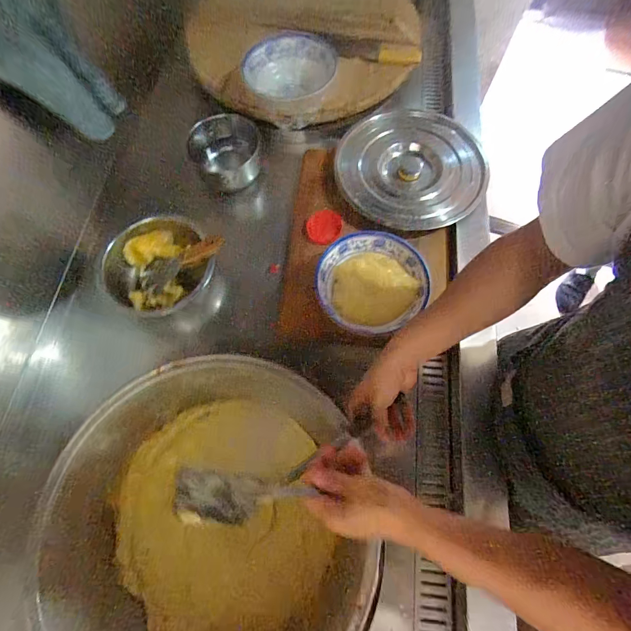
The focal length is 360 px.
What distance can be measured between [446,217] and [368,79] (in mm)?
331

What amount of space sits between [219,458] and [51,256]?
1.825 feet

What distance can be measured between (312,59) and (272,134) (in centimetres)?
19.7

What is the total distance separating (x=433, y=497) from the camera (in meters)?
0.570

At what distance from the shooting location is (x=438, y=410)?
615 mm

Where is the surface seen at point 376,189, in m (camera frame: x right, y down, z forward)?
(0.127, -0.261, 0.739)

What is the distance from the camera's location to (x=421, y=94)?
3.082ft

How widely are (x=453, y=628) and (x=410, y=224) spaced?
25.90 inches

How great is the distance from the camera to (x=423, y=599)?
0.530 metres

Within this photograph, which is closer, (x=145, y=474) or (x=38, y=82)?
(x=38, y=82)

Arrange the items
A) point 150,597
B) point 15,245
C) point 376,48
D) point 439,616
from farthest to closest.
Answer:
point 376,48, point 15,245, point 150,597, point 439,616

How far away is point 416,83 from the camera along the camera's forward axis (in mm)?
897

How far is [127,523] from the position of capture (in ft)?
2.197

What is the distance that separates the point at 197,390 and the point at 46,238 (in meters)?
0.439

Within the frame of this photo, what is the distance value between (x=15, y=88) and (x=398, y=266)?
682mm

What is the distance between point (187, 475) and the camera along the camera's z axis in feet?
1.196

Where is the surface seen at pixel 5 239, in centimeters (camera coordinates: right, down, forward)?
(-61.2, -15.0, 70.8)

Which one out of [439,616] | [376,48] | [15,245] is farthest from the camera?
[376,48]

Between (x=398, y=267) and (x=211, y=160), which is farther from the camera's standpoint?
(x=211, y=160)

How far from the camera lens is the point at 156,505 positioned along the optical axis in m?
0.705

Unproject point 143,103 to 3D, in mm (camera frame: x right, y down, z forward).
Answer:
(-315, -388, 654)

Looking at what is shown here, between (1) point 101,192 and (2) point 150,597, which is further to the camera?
(1) point 101,192

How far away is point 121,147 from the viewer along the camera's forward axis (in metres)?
0.689
